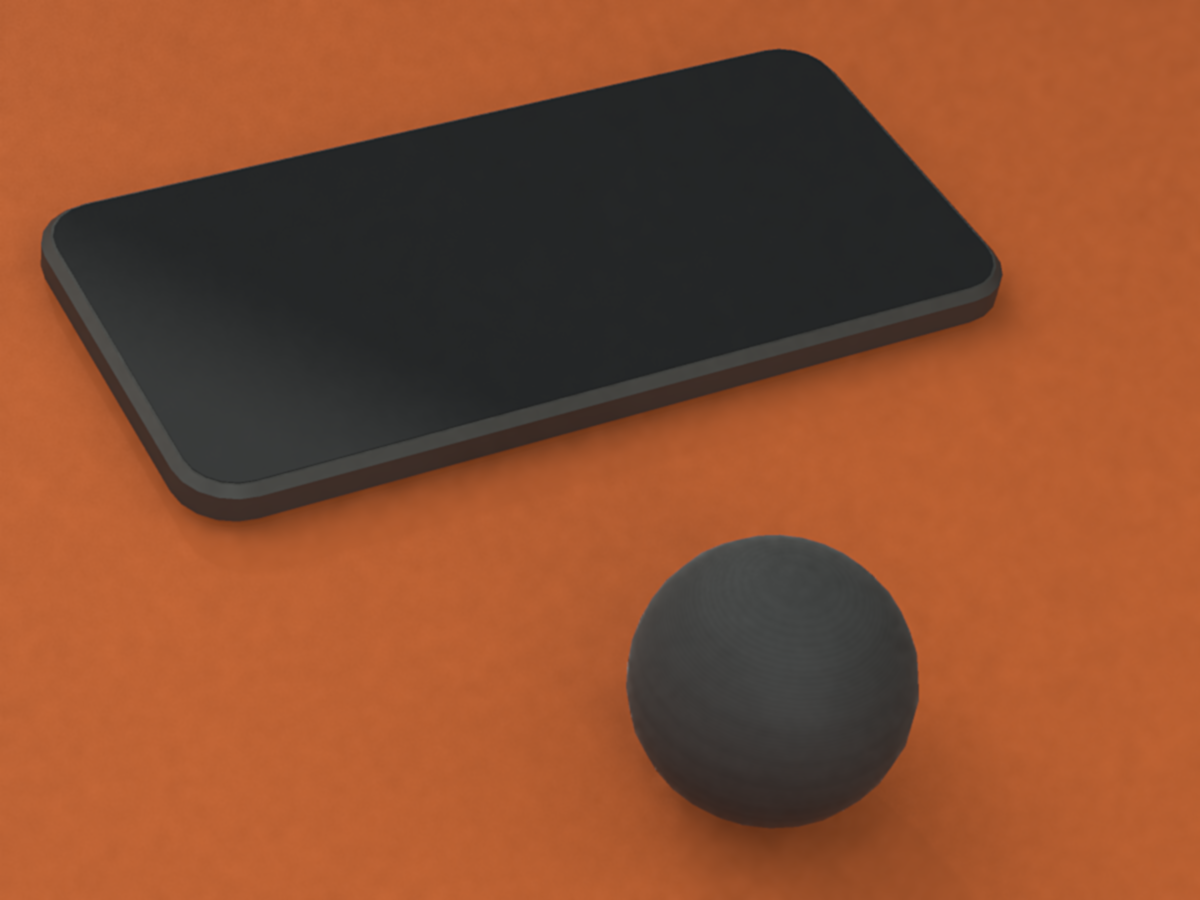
hey which is further back, the ball @ (772, 681) or the phone @ (506, 278)
The phone is the farther one.
How far is pixel (130, 290) from me, looking through this camera, in m?
It's 0.533 m away.
which one closer to camera, pixel (858, 621) or pixel (641, 225)?
The closer one is pixel (858, 621).
Give me the direct distance from the ball @ (772, 681) to the phone @ (506, 278). (in m)
Looks like 0.124 m.
How far from pixel (1103, 163) is pixel (130, 290), in m?
My estimate is 0.190 m.
what depth is pixel (1176, 355) at
(in m)
Roughly 0.567 m from the viewpoint.
What's the z-distance of pixel (281, 364) from the camera, in m?
Roughly 0.524 m from the viewpoint.
How far from the camera would you say pixel (1103, 163) is, in m?
I'd say 0.605 m.
